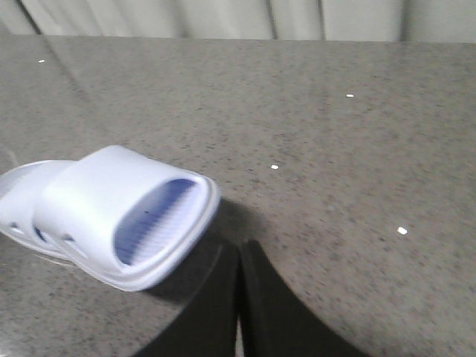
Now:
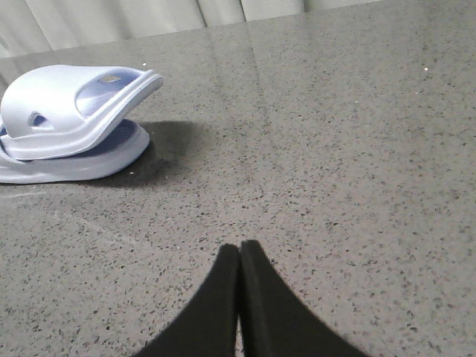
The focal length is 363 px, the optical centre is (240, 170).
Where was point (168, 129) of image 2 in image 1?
[221, 213]
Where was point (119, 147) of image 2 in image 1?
hidden
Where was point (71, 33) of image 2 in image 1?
[124, 21]
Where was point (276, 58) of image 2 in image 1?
[360, 120]
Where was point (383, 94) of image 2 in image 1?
out of view
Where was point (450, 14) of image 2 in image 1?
out of view
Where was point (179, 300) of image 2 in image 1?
out of view
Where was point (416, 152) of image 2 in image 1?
out of view
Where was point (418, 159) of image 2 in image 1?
out of view
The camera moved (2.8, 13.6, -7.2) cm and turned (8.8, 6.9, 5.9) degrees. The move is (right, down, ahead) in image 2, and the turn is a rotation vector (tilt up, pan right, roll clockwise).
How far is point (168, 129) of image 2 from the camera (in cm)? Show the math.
Same point in image 1: (221, 213)
Lens distortion: small
Corrected for the turn = (221, 213) rotated by (-8.8, -6.9, -5.9) degrees = (183, 276)
Disparity in y = 276 − 129 = 147 px
Pixels from centre = 276 − 170 = 106 px
Depth = (focal length × move down − pixels from centre × move ahead) ÷ disparity = (363 × 13.6 − 106 × (-7.2)) ÷ 147 = (4936.8 − (-763.2)) ÷ 147 = 5700 ÷ 147 = 38.8 cm
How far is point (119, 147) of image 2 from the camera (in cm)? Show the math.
Same point in image 1: hidden, so can't triangulate
Estimated depth ≈ 32.6 cm
